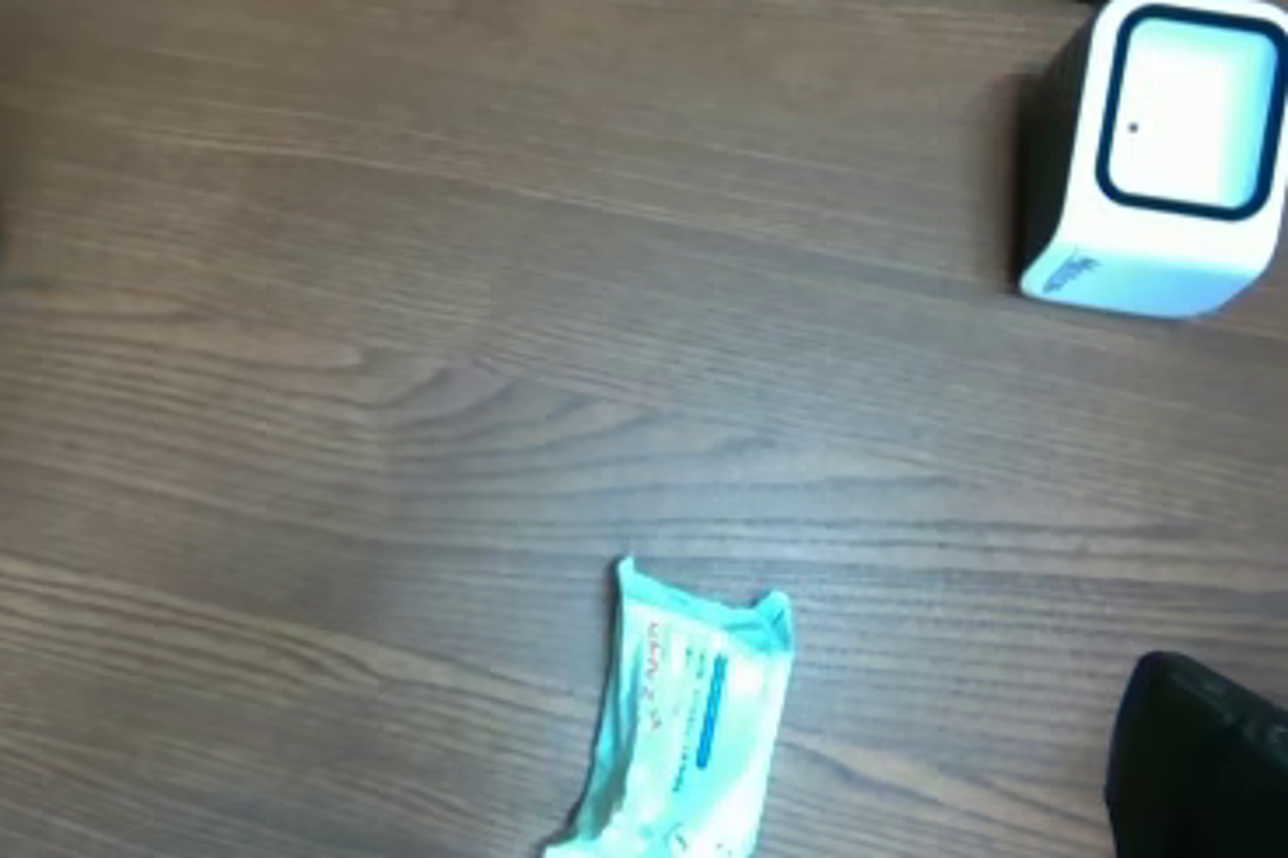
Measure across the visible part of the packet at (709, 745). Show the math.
Physical size: about 6.5 cm
Edges: (605, 720), (768, 760)
Size in the image = sqrt((768 - 605)^2 + (760 - 720)^2) = 168 px
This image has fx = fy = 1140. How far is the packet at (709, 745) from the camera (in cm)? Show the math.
Distance from the camera = focal length * physical size / size in the image = 1140 * 6.5 / 168 = 44.1 cm
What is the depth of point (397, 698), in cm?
47.1
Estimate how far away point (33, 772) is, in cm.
46.2
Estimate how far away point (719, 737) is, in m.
0.440
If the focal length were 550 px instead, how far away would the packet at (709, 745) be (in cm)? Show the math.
Distance from the camera = focal length * physical size / size in the image = 550 * 6.5 / 168 = 21.3 cm
